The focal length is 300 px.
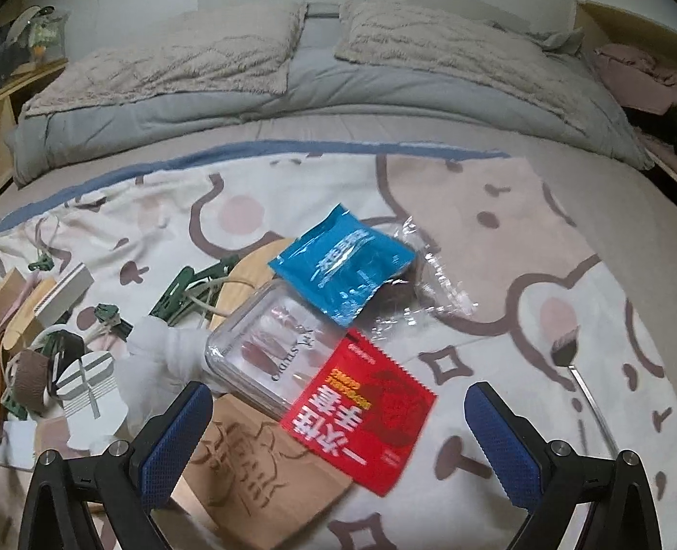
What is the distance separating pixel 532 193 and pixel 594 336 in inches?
7.34

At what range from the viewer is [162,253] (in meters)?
0.221

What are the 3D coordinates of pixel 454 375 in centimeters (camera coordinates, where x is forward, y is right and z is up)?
(15.6, 6.7, -5.7)

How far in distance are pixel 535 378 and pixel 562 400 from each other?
26 millimetres

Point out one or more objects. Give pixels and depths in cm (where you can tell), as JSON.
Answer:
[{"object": "tan engraved board", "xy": [260, 488], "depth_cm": 9.8}, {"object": "cartoon-print blanket", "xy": [507, 218], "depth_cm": 26.4}, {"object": "clear plastic case", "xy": [265, 348]}, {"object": "red packet", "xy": [362, 416], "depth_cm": 12.5}]

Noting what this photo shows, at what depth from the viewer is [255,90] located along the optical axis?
47.9cm

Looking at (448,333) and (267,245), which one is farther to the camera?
(267,245)

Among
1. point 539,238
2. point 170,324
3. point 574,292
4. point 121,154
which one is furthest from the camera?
point 121,154

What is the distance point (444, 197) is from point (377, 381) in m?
0.210

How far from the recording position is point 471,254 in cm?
22.9

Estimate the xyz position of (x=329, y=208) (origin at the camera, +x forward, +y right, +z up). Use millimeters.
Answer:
(255, -8, 58)

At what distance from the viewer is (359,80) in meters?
0.509

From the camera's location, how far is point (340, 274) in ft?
0.551

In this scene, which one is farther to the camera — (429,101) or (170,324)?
(429,101)

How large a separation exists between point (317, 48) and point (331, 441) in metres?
0.744

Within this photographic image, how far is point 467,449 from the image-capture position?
0.124 m

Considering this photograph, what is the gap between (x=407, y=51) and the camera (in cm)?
49.9

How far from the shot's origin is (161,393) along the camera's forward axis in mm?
118
